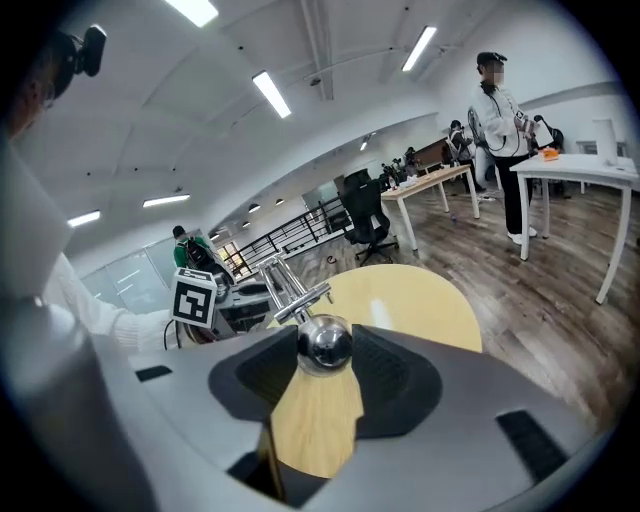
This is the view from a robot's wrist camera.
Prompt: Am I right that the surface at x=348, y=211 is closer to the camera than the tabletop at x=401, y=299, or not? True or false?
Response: False

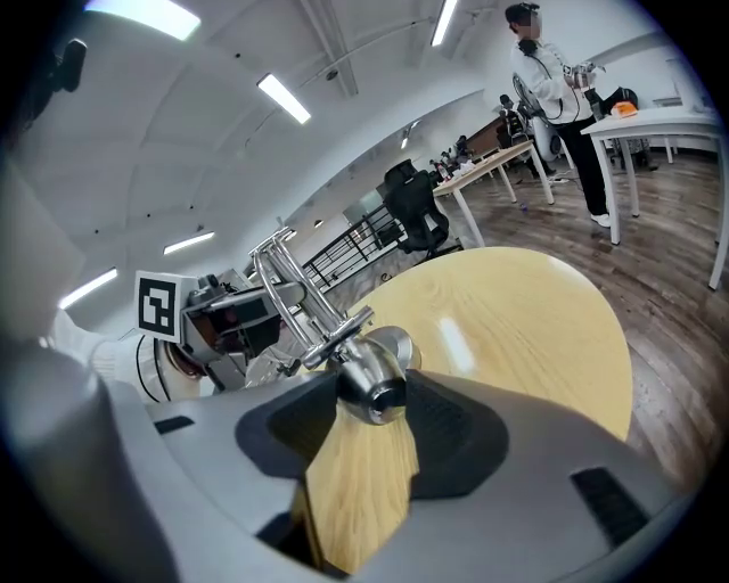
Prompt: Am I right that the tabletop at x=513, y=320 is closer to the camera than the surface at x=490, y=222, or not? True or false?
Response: True

